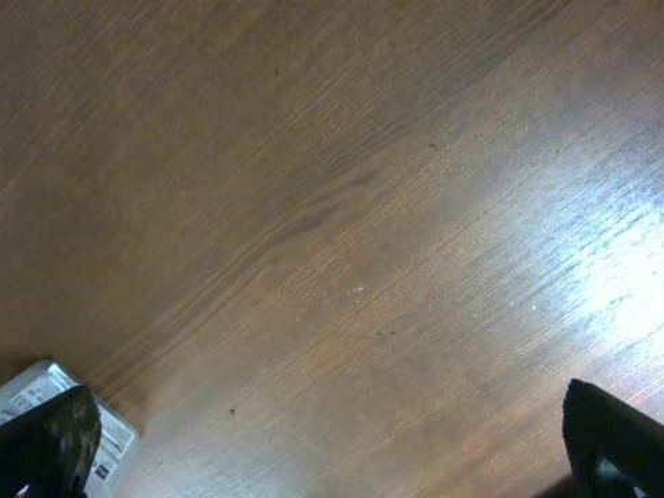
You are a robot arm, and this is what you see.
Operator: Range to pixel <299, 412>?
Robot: 0.38 meters
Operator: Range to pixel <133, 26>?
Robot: 0.30 meters
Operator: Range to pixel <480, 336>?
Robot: 0.36 meters
